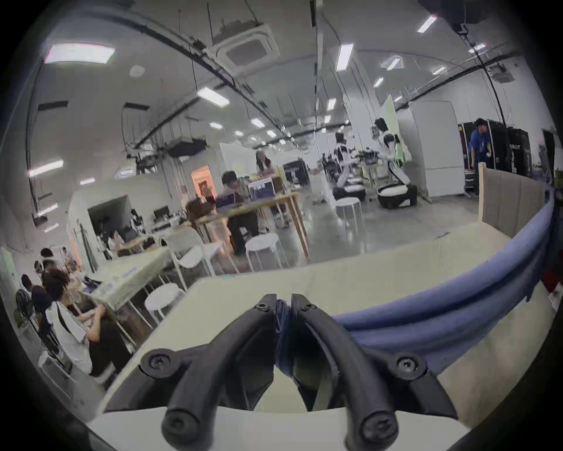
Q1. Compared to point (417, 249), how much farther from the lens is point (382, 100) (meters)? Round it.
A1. 3.4

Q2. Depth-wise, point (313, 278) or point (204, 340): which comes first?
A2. point (204, 340)

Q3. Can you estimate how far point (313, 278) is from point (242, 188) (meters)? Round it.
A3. 1.9

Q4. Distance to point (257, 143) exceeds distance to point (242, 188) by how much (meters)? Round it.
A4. 4.9

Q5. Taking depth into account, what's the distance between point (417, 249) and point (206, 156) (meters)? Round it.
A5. 7.2

